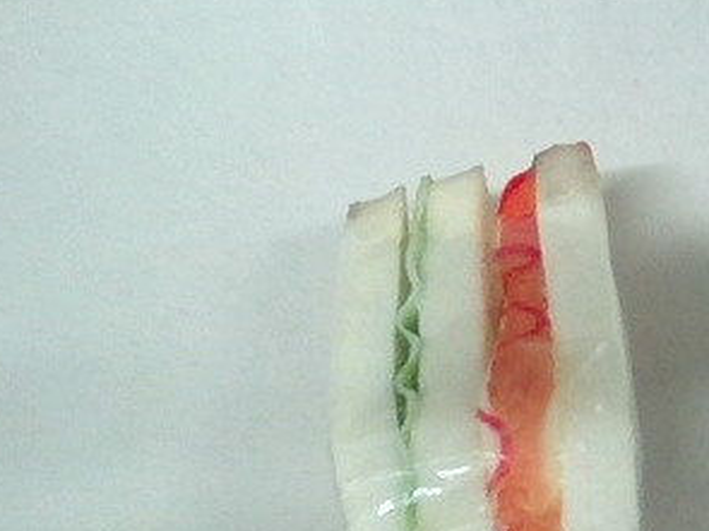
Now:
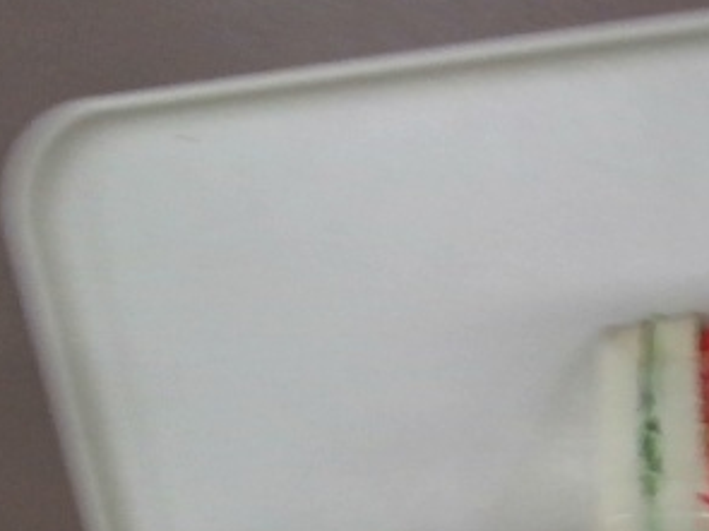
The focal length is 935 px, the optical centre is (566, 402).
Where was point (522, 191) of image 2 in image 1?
[343, 69]
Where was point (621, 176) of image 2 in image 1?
[462, 42]
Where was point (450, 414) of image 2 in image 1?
[285, 355]
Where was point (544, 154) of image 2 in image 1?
[365, 20]
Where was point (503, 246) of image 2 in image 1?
[326, 141]
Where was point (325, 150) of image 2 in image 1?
[96, 32]
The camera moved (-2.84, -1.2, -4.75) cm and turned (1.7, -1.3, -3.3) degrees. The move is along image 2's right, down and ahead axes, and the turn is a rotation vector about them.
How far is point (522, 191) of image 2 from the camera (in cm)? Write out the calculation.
Same point in image 1: (343, 69)
Lens distortion: small
Without the rotation = (343, 69) rotated by (-1.7, 1.3, 3.3) degrees = (386, 90)
Parallax in x = 386 - 522 = -136 px
Pixels from centre = 386 - 566 = -180 px
Depth = (focal length × move right - pixels from centre × move ahead) / parallax = (935 × (-2.84) - (-180) × (-4.75)) / (-136) = (-2655.4 - 855) / (-136) = -3510.4 / (-136) = 25.8 cm
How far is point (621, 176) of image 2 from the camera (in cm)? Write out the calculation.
Same point in image 1: (462, 42)
Lens distortion: small
Without the rotation = (462, 42) rotated by (-1.7, 1.3, 3.3) degrees = (504, 69)
Parallax in x = 504 - 621 = -117 px
Pixels from centre = 504 - 566 = -62 px
Depth = (focal length × move right - pixels from centre × move ahead) / parallax = (935 × (-2.84) - (-62) × (-4.75)) / (-117) = (-2655.4 - 294.5) / (-117) = -2949.9 / (-117) = 25.2 cm
